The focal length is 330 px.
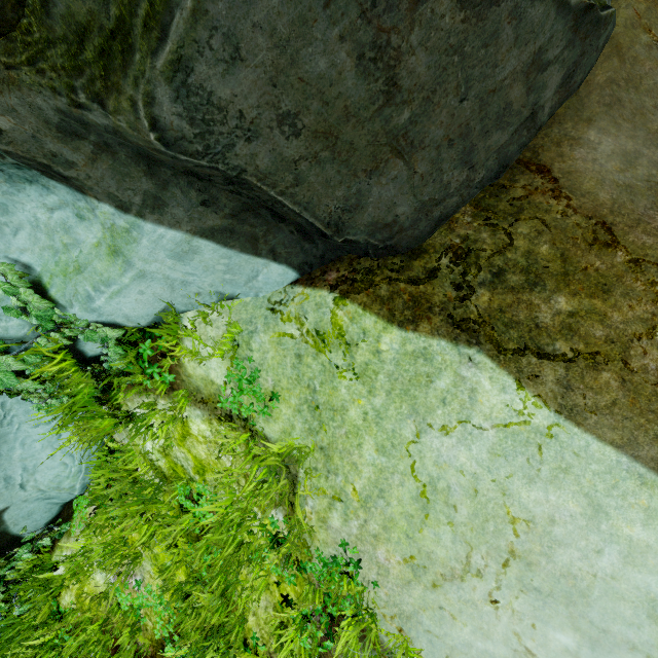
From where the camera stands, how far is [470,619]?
8.45 ft

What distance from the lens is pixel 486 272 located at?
2.66 metres

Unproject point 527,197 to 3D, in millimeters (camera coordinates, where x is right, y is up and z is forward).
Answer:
(1674, 1103, 2768)

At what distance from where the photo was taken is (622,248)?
8.48ft

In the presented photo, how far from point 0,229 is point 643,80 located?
535 cm

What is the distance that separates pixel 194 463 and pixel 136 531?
3.85 feet

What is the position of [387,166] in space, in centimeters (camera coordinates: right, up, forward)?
(37, 105, 212)

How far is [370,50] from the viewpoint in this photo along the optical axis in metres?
1.58

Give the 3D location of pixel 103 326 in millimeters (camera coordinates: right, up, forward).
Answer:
(-2069, 24, 3016)

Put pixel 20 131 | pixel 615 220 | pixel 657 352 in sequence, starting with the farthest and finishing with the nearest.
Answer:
pixel 615 220 > pixel 657 352 > pixel 20 131

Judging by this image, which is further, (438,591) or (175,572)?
(175,572)

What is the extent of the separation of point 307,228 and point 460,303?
136 cm

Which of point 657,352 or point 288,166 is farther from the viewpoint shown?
point 657,352

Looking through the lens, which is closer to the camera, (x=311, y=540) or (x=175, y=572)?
(x=311, y=540)

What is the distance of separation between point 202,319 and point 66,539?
4.26m

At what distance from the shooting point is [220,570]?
341 cm

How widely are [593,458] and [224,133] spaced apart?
3.25 meters

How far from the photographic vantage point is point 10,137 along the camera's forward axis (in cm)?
180

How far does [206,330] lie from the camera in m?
3.12

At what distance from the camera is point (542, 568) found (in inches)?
95.7

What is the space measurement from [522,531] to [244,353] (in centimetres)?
266

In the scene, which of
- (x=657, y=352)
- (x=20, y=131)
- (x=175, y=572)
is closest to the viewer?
(x=20, y=131)

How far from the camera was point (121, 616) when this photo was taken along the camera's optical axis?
3990mm
